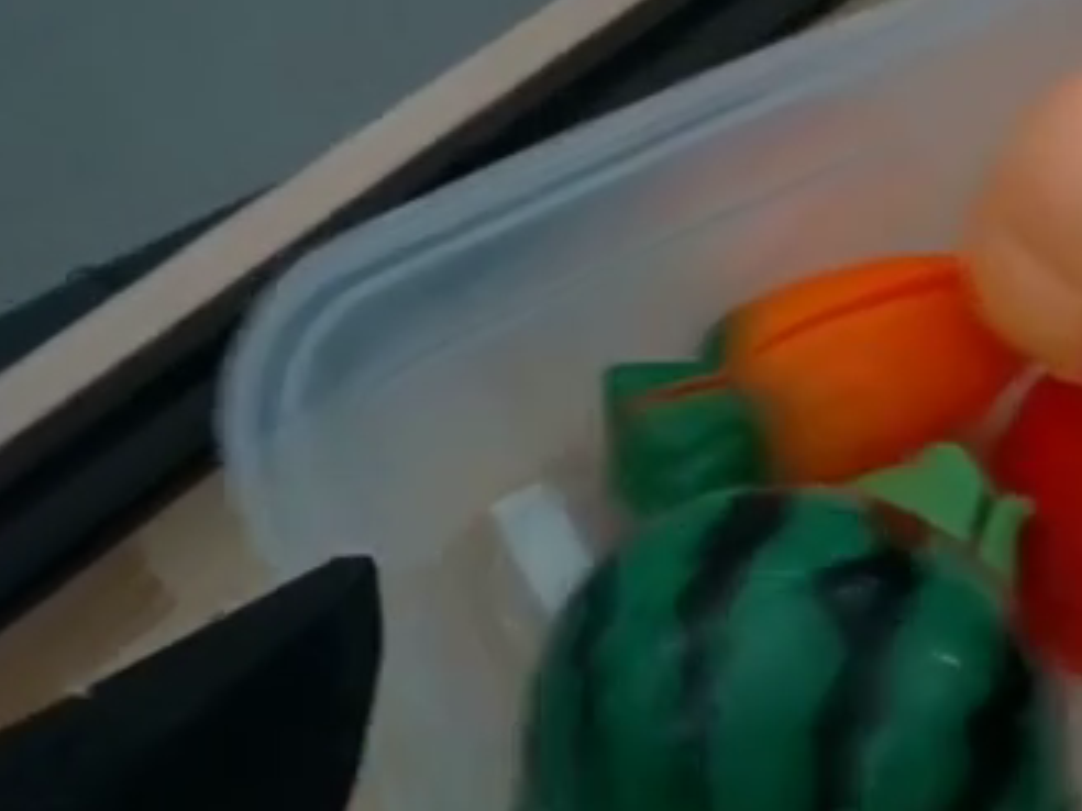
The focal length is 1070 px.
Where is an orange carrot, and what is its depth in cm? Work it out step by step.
Location: (862, 367)
Endpoints: (759, 414), (975, 307)
Size in pixels = √((975 - 759)² + (414 - 307)²) = 241 px
Actual size ≈ 4.0 cm
Depth = focal length · actual size / size in pixels = 1070 · 4.0 / 241 = 17.8 cm
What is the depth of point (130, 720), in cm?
7.1
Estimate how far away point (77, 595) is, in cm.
19.2
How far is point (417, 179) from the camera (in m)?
0.211
